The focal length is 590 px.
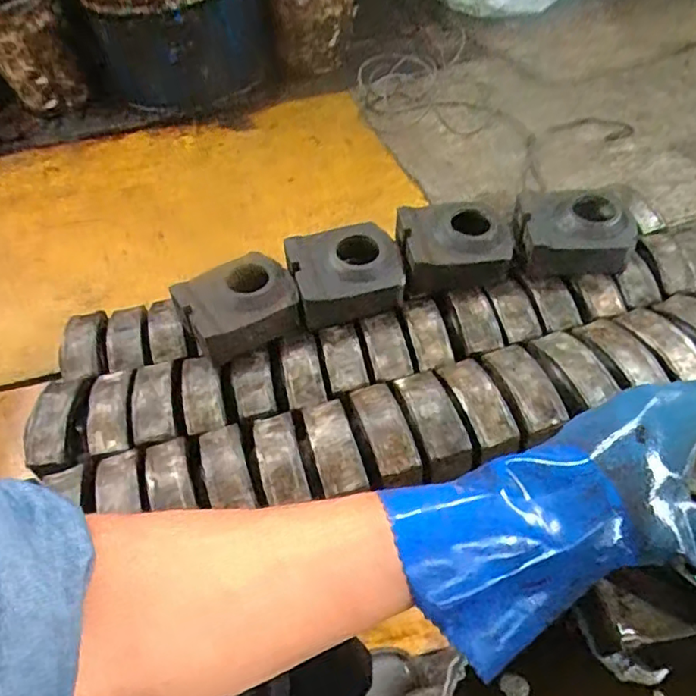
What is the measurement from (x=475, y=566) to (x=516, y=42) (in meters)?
2.443

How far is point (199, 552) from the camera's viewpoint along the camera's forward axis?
11.17 inches

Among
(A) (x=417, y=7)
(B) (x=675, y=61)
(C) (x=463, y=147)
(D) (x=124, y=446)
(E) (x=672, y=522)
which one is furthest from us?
(A) (x=417, y=7)

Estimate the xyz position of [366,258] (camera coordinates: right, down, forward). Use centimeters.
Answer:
(3.2, -15.4, 101.1)

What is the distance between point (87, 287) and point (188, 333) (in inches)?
22.24

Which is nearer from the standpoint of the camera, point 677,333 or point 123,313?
point 677,333

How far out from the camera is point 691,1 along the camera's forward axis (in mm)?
2206

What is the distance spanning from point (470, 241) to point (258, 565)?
83.6 centimetres

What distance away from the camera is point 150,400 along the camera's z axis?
0.936 m

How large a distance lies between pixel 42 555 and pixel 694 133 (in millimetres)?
1944

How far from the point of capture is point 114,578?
0.269 meters

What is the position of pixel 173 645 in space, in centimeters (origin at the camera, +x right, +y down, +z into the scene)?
(-8.0, 13.6, 26.8)

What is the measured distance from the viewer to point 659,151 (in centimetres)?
160.5

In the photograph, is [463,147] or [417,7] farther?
[417,7]

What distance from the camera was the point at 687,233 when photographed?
134.8 cm

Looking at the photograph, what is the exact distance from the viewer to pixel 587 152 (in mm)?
1628

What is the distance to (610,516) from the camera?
0.993ft

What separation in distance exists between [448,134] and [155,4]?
0.885 meters

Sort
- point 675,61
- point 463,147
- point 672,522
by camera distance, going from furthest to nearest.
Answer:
point 675,61, point 463,147, point 672,522

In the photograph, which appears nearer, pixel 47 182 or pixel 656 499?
pixel 656 499

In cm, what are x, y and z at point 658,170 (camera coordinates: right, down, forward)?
(82.3, -47.1, 155.1)

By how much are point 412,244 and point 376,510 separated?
77.2cm

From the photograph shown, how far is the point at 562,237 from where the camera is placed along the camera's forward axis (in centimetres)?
101.1
